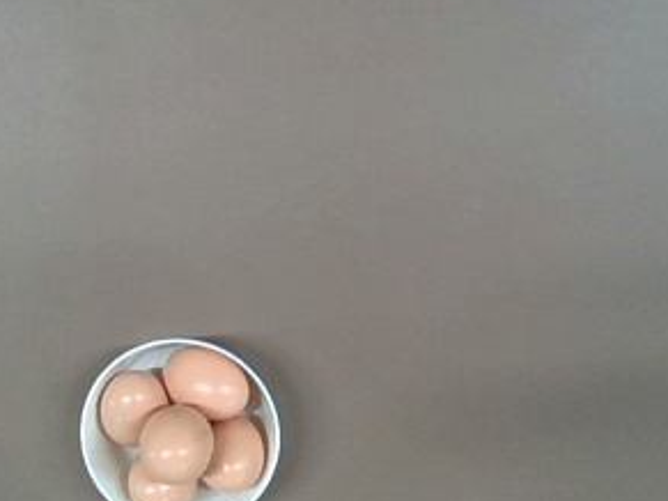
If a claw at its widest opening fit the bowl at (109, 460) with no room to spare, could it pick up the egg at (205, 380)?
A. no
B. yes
B
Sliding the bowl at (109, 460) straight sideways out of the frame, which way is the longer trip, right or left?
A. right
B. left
A
